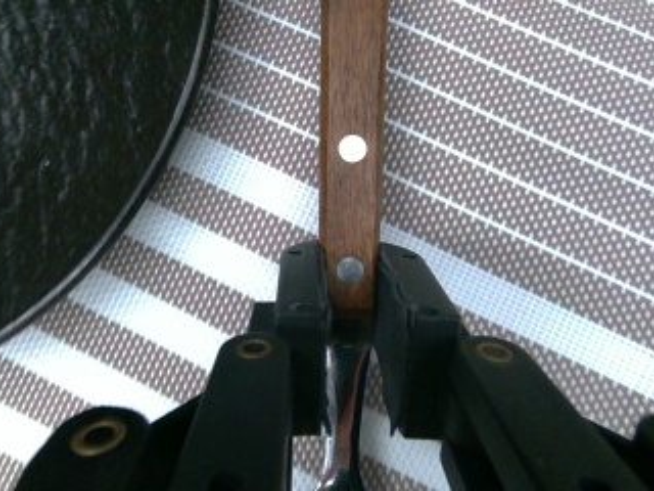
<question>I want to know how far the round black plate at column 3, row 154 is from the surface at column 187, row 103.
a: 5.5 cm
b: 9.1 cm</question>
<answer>a</answer>
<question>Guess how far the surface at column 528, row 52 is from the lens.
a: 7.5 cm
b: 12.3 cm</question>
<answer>b</answer>
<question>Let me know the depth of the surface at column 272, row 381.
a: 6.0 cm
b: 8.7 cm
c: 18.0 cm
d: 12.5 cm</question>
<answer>a</answer>
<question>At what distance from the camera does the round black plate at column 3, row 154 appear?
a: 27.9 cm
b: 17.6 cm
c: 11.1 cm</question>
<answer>c</answer>
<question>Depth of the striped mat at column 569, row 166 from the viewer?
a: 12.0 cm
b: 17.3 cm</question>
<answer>a</answer>
